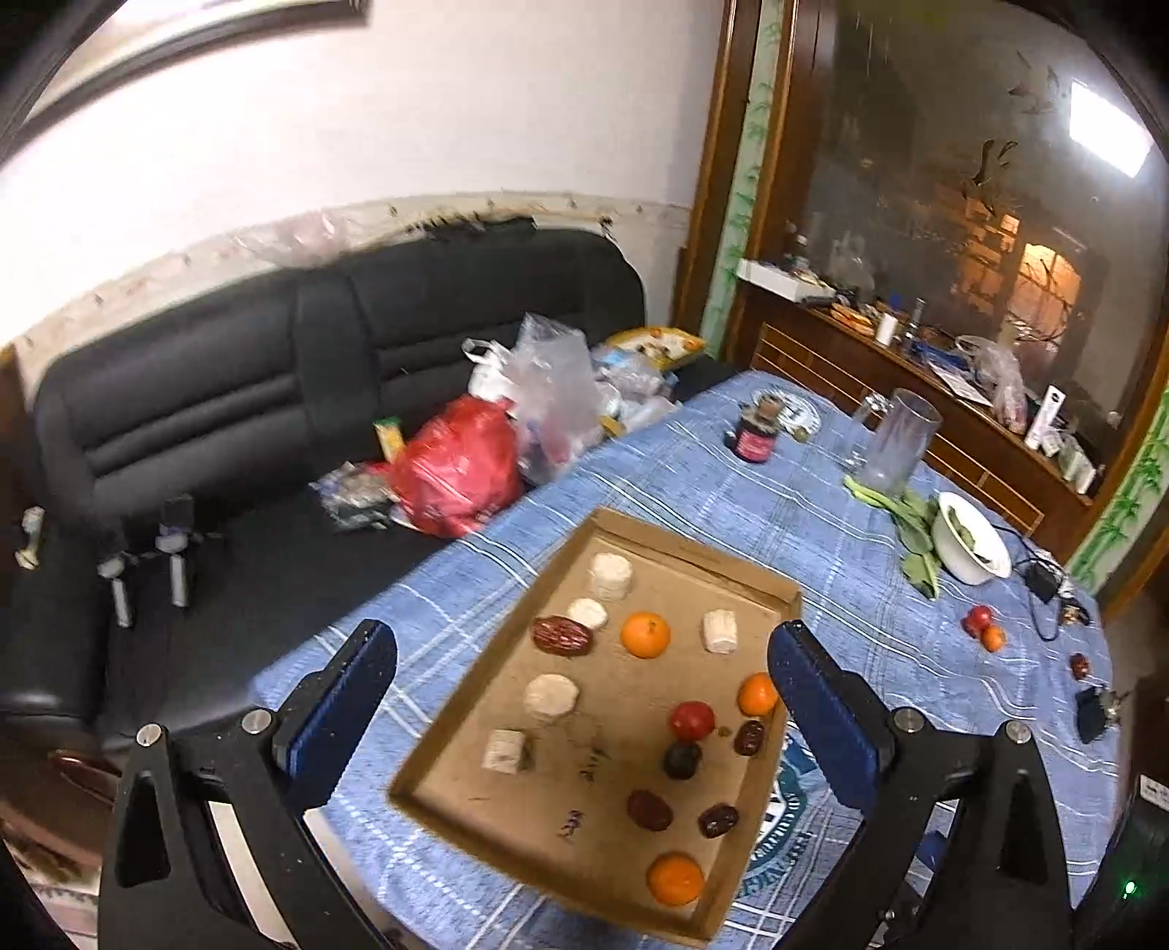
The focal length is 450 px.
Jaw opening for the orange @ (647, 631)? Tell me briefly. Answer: 38 millimetres or so.
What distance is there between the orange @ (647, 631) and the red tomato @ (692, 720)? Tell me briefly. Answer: Somewhere around 75 millimetres.
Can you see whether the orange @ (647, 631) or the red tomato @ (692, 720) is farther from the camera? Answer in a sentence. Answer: The orange is deeper.
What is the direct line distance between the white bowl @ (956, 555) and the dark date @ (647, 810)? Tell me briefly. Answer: Around 479 millimetres.
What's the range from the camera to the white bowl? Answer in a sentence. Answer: The camera is 411 millimetres from the white bowl.
